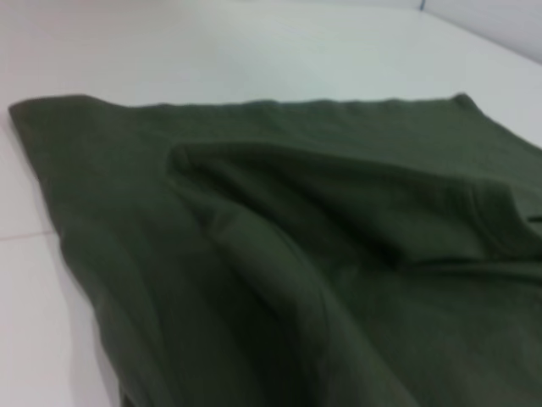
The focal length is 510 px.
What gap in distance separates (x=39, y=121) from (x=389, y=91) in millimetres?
425

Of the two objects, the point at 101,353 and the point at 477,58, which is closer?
the point at 101,353

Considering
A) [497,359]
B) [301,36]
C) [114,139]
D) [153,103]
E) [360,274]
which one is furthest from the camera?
[301,36]

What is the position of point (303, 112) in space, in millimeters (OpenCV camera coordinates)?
(39, -98, 531)

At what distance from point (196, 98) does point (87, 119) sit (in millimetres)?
136

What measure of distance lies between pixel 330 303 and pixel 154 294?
97 millimetres

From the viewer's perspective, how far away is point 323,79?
651 millimetres

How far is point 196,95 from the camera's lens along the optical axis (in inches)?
21.19

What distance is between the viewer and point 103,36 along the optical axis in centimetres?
64.2

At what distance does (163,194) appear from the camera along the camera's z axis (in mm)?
366

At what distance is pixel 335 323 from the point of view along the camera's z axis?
0.275 m

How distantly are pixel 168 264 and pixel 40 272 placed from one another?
70 mm

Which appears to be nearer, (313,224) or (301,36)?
(313,224)

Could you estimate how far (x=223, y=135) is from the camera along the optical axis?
461 mm

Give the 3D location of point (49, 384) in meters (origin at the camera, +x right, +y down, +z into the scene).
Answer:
(-0.097, 0.080, 0.234)

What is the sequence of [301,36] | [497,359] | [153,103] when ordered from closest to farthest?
[497,359], [153,103], [301,36]

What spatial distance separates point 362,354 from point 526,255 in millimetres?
185

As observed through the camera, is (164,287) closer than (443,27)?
Yes

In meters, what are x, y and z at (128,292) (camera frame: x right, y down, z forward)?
(-0.074, 0.046, 0.280)

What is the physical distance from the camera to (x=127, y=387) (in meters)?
0.238

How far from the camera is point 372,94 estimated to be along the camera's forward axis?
63.6 cm

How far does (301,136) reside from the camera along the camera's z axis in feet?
1.599

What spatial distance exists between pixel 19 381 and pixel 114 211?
0.132 m
